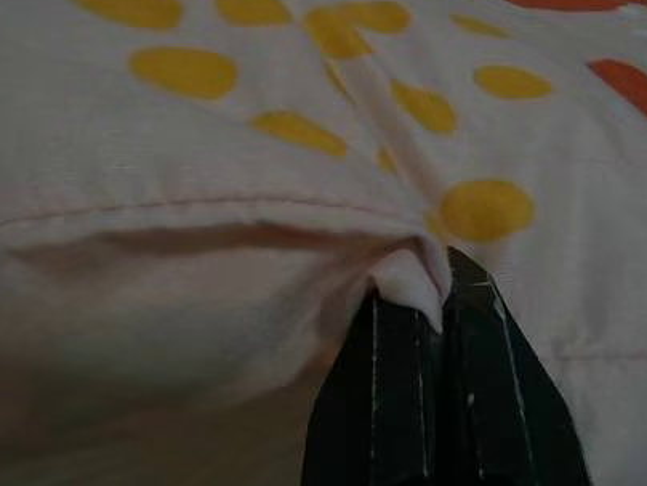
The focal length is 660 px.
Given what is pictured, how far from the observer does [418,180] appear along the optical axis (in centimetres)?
11.6

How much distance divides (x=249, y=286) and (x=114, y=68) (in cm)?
4.8

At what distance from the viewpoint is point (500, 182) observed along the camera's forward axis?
0.118 metres

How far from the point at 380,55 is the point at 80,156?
74mm

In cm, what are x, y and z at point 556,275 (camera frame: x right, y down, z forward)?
(4.0, 0.5, 10.9)

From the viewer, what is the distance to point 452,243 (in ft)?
0.359

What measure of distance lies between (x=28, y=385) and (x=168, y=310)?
0.073 ft

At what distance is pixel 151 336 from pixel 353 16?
0.095m

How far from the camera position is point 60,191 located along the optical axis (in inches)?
3.42

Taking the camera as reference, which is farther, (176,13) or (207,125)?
(176,13)

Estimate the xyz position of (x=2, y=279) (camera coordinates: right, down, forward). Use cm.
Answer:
(-4.0, 0.4, 8.5)

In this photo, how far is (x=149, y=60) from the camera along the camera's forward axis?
117mm

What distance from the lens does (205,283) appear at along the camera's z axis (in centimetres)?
8.7

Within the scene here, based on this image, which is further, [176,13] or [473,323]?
[176,13]

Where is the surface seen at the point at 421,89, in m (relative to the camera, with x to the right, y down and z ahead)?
(0.021, -0.032, 0.133)

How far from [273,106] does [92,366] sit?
5.4cm

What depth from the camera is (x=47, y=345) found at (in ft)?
0.289

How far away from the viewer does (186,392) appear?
94 millimetres

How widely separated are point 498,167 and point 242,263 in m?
0.057

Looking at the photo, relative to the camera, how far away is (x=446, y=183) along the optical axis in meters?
0.116
